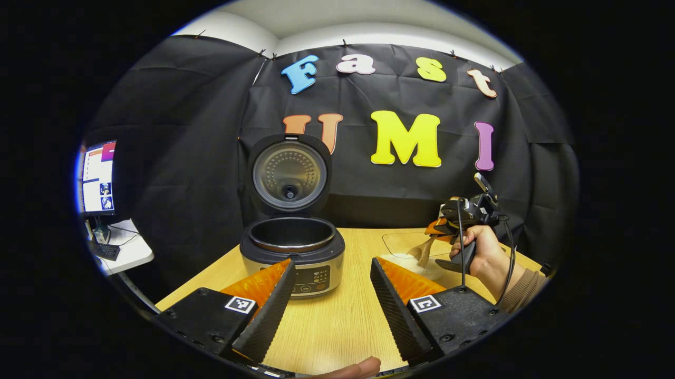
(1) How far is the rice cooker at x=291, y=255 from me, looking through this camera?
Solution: roughly 24.2 cm
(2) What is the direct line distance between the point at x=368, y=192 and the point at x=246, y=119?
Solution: roughly 81.7 cm
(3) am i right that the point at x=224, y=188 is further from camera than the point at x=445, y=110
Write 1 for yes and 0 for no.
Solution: 1
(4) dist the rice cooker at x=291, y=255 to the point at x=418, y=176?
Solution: roughly 63.5 cm
